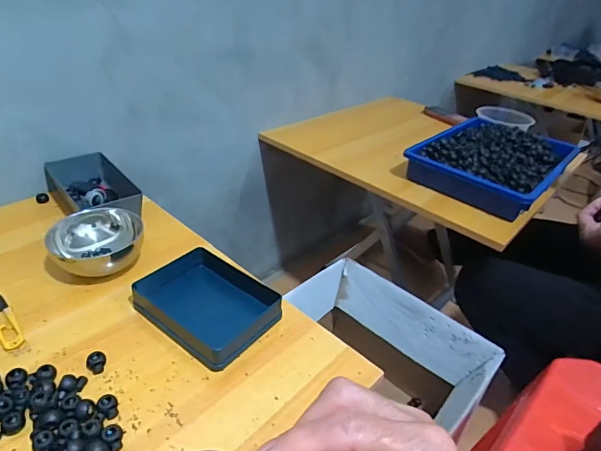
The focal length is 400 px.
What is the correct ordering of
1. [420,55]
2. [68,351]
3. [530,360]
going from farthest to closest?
[420,55] → [530,360] → [68,351]

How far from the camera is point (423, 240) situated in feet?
4.396

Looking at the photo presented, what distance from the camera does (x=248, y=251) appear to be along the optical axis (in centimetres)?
113.4

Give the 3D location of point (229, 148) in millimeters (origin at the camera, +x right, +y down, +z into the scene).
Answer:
(-161, -175, 918)

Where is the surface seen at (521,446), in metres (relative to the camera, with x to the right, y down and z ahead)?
(0.225, 0.225, 0.412)

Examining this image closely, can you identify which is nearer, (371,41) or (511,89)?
(371,41)

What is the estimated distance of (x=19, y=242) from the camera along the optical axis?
0.560m

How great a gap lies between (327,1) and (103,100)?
21.09 inches

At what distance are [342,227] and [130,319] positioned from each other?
109.6cm

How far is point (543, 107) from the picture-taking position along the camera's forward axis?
1731 millimetres

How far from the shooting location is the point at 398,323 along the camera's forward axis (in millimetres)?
883

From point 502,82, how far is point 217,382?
1706 millimetres

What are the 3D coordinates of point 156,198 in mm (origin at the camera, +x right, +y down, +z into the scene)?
(-293, -55, 823)

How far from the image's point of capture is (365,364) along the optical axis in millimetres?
432

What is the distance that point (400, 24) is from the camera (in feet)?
3.984

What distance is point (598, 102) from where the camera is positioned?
152.1cm

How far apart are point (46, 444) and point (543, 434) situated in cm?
47.3

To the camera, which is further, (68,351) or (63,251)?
(63,251)

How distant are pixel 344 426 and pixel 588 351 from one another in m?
0.676

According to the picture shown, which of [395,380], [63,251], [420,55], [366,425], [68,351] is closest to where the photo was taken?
[366,425]

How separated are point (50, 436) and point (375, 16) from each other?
1133 millimetres

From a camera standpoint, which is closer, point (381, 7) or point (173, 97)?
point (173, 97)

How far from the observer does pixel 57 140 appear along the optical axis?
2.110 feet
